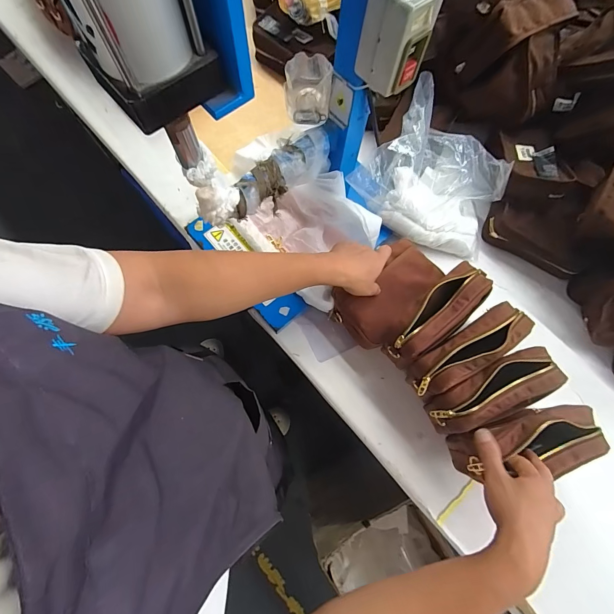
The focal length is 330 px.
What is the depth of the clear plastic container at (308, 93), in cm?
43.9
